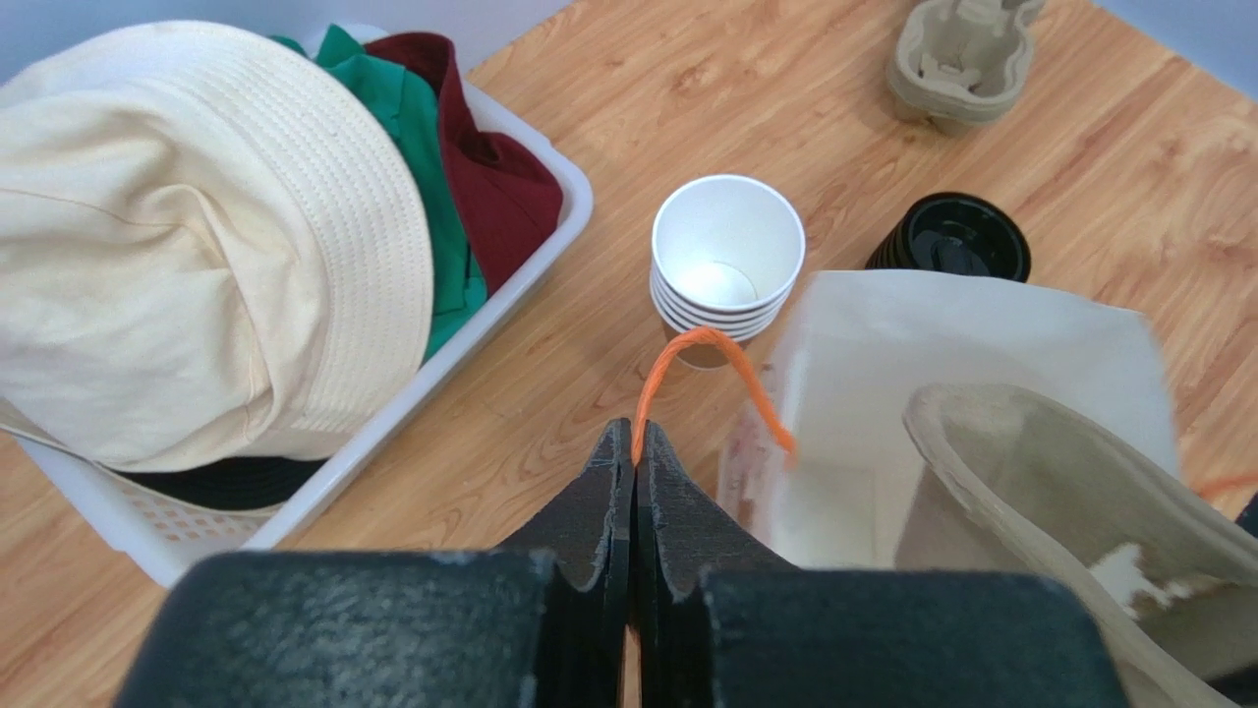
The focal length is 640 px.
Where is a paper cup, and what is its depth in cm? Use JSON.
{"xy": [727, 234], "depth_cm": 39.3}
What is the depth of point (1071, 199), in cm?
54.5
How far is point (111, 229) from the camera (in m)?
0.293
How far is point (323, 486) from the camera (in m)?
0.361
